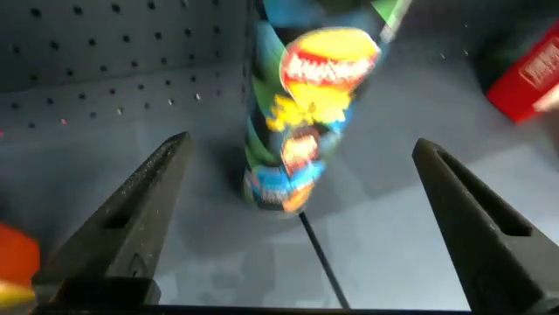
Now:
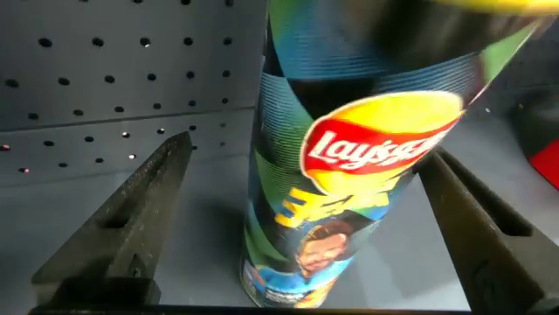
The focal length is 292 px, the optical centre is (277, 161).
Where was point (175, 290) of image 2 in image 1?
[193, 202]
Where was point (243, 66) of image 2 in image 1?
[229, 23]
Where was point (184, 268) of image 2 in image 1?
[198, 187]
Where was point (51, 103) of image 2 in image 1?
[83, 61]
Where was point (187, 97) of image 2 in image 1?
[187, 51]
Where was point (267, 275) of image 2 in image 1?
[261, 174]
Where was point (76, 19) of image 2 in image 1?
out of view
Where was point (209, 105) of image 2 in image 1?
[205, 58]
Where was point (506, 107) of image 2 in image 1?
[468, 48]
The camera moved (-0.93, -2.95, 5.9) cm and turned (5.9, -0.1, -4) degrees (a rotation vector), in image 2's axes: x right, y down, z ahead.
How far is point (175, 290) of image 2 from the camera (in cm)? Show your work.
Same point in image 1: (193, 202)
Lens distortion: small
With the camera's turn undone = (193, 202) rotated by (-5.9, 0.1, 4) degrees = (188, 227)
Shift in y = 227 - 290 = -63 px
Pixels from centre = 227 - 161 = 66 px
Depth = (focal length * move down - pixels from centre * move ahead) / shift = (292 * (-2.95) - 66 * 5.9) / (-63) = (-861.4 - 389.4) / (-63) = -1250.8 / (-63) = 19.9 cm
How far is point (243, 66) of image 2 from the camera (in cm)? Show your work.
Same point in image 1: (229, 23)
Lens distortion: small
With the camera's turn undone = (229, 23) rotated by (-5.9, 0.1, 4) degrees = (240, 55)
Shift in y = 55 - 66 = -11 px
Pixels from centre = 55 - 161 = -106 px
Depth = (focal length * move down - pixels from centre * move ahead) / shift = (292 * (-2.95) - (-106) * 5.9) / (-11) = (-861.4 - (-625.4)) / (-11) = -236 / (-11) = 21.5 cm
